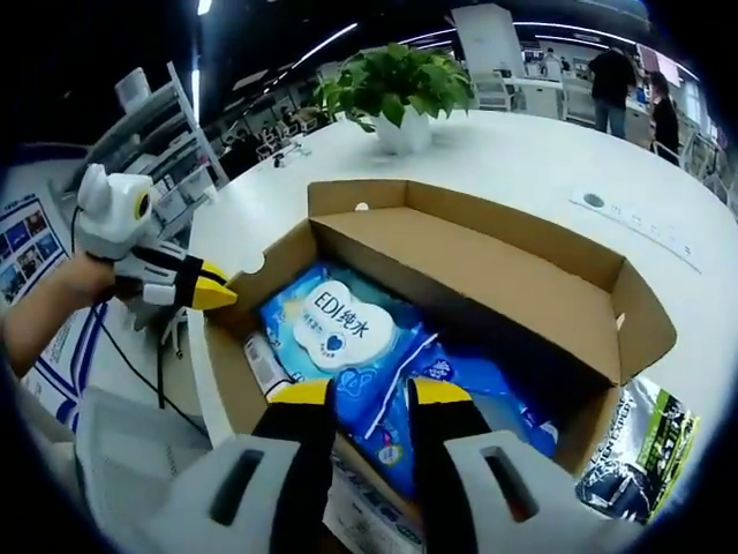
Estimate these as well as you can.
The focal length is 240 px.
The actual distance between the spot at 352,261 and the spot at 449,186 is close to 25.8cm.
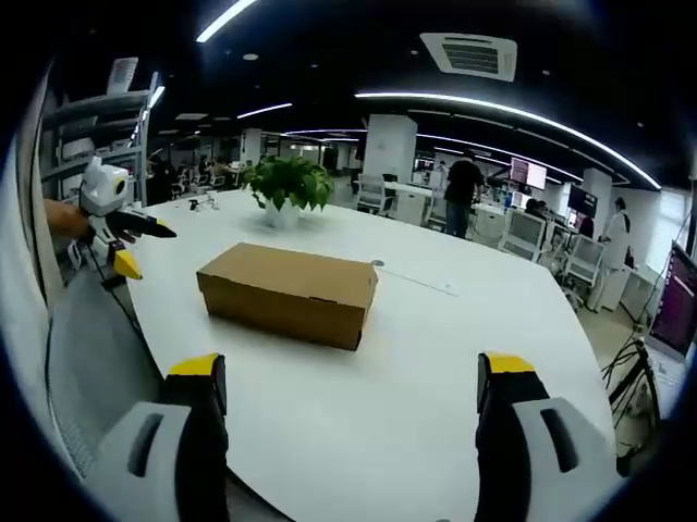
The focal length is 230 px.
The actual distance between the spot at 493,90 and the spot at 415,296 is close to 386.9cm.
